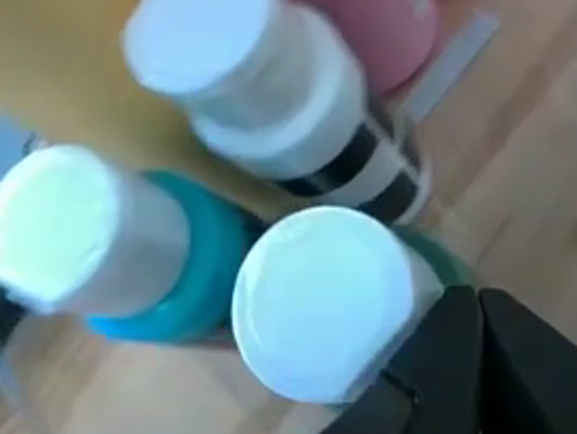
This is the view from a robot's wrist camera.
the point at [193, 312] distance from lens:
0.136 m
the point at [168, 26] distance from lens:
0.119 m
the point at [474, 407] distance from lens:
0.066 m
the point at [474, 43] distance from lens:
0.204 m
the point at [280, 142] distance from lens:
0.134 m
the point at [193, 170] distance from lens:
0.157 m
